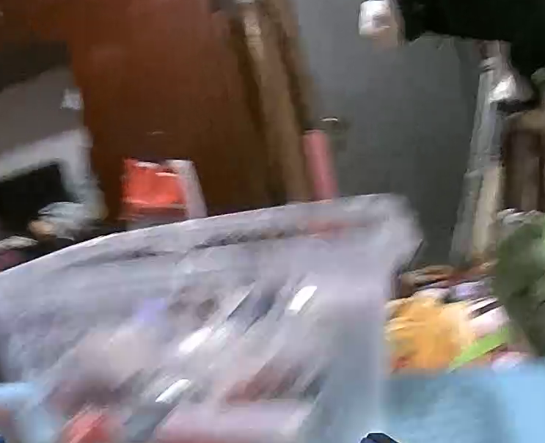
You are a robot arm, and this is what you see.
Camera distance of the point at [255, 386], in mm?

About 288 millimeters from the camera.

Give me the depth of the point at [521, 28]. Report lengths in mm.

1103 millimeters, roughly.

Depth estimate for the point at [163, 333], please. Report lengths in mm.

About 290 millimeters.

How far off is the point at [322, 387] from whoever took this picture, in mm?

About 282 millimeters from the camera.

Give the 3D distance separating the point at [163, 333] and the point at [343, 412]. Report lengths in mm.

It comes to 109 millimeters.

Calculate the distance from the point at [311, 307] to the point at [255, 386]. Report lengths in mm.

~57 millimeters

